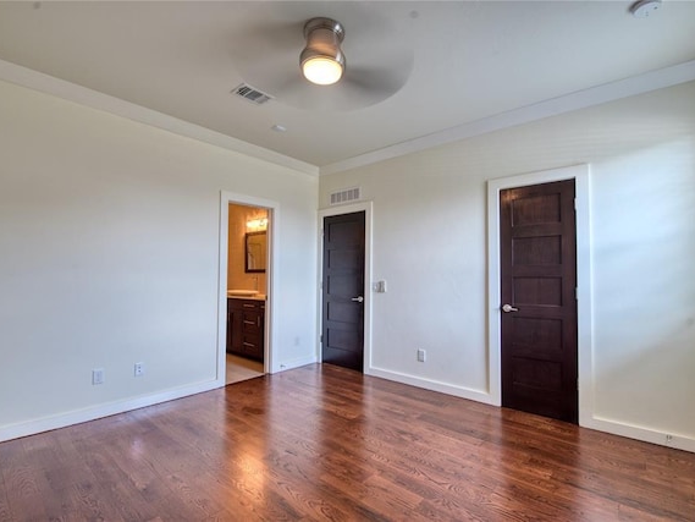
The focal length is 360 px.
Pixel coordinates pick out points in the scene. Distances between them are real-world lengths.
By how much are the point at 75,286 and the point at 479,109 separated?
3764 millimetres

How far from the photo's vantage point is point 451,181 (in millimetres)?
3760

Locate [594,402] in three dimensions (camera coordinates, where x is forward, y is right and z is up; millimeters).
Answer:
(2880, 1968, -1130)

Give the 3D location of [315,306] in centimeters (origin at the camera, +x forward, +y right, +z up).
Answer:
(503, -45, -63)

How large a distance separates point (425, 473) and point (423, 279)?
6.79ft

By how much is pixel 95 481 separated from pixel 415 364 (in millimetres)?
2915

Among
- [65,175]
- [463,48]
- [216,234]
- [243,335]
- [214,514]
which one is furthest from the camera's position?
[243,335]

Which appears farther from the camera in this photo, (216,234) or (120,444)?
(216,234)

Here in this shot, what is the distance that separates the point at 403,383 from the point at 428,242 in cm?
160

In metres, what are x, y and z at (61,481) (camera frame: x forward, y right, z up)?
(2.13, -1.70, -1.31)

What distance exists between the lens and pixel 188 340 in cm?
363

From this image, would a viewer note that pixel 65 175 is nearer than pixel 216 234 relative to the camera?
Yes

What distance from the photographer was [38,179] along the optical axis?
2.75m

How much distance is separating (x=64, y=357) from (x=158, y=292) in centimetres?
86

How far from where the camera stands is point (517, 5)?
6.59ft

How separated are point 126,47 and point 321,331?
3719 mm

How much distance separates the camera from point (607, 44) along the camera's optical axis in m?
2.35

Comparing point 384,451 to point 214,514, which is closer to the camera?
point 214,514

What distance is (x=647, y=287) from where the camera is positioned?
105 inches

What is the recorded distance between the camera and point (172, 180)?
11.6 ft

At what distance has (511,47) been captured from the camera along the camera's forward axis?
236 centimetres

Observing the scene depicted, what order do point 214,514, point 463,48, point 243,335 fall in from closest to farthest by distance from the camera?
point 214,514 → point 463,48 → point 243,335

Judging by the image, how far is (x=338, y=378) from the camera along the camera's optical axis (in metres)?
4.23
